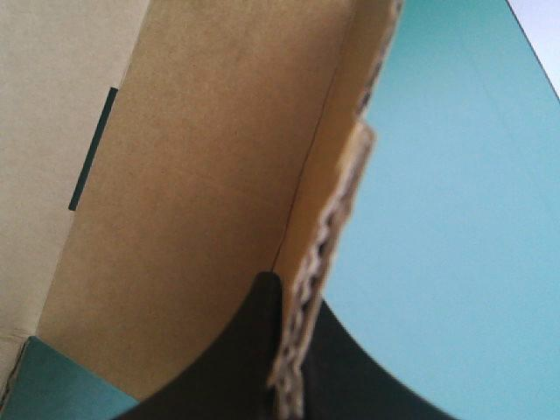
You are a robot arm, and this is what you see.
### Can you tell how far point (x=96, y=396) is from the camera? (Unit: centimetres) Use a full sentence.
Point (x=96, y=396) is at a depth of 20.5cm.

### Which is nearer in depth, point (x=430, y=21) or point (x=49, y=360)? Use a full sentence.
Of point (x=430, y=21) and point (x=49, y=360), nearest the camera position is point (x=49, y=360).

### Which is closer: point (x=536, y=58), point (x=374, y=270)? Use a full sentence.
Of the two, point (x=536, y=58) and point (x=374, y=270), the one nearest the camera is point (x=374, y=270).

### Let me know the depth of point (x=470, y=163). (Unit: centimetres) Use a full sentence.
The depth of point (x=470, y=163) is 28.8cm.

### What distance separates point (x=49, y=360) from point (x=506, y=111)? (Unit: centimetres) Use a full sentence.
The distance from point (x=49, y=360) to point (x=506, y=111) is 31.3cm.

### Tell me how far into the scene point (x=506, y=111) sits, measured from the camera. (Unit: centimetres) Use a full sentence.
The z-distance from the camera to point (x=506, y=111) is 30.3cm.

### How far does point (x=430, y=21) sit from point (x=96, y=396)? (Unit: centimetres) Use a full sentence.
The real-world distance between point (x=96, y=396) and point (x=430, y=21) is approximately 29.7cm.

